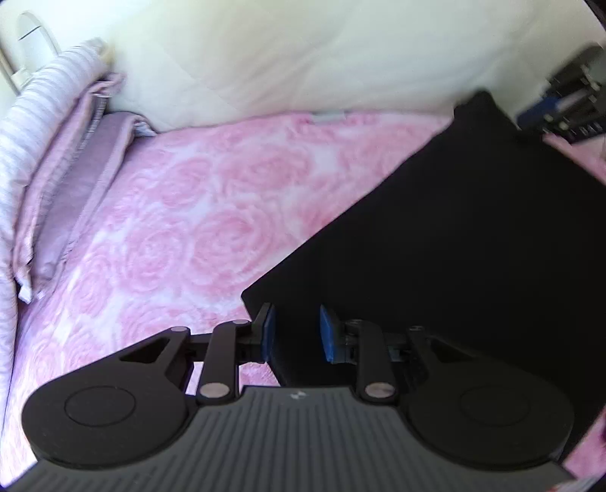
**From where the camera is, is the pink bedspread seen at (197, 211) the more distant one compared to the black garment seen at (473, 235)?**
Yes

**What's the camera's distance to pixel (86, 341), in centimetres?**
27.6 cm

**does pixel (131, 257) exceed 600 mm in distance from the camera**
No

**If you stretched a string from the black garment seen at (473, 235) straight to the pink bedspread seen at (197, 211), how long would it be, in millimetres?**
287 mm

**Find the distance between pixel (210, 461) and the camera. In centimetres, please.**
3.8 cm

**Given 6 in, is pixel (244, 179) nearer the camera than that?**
No

